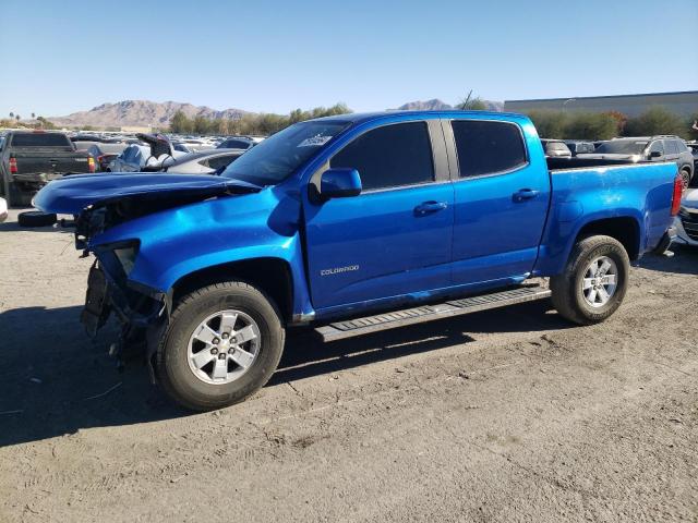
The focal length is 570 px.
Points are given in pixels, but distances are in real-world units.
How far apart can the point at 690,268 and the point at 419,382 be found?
5.93 metres

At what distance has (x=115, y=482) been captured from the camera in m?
3.12

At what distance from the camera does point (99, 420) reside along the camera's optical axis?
3.78 metres

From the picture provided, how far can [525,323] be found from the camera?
5.84 m

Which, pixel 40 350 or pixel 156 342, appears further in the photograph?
pixel 40 350

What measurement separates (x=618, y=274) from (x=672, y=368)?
129cm

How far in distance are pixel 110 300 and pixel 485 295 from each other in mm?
3145

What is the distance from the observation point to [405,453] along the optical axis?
3387 mm

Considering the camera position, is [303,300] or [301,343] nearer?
[303,300]

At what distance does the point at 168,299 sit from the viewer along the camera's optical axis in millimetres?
3643

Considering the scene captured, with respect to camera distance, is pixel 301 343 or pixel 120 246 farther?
pixel 301 343

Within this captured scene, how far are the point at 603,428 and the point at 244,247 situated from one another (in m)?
2.64

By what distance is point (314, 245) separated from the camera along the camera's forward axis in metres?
4.11

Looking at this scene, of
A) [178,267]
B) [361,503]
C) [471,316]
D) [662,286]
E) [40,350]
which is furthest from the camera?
[662,286]

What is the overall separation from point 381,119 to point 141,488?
311cm

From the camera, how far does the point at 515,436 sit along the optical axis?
3.59 metres

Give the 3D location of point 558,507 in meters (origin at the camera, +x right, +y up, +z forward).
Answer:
(1.07, -1.25, 2.88)

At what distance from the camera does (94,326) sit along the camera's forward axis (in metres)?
4.25

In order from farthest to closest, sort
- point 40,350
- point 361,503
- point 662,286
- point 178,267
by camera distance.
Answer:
point 662,286 → point 40,350 → point 178,267 → point 361,503

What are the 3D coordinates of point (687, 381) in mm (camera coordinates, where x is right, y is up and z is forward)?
(2631, -936, 4402)

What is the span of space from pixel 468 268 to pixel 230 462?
257 centimetres

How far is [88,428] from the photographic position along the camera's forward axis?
3670mm

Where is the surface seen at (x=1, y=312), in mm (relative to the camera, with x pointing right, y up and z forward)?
(-3576, -522, 5832)
